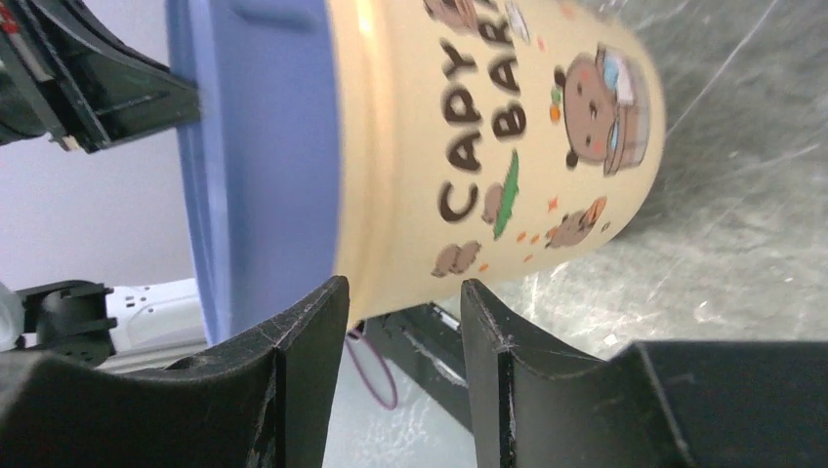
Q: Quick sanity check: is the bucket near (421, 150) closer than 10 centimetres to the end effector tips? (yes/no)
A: Yes
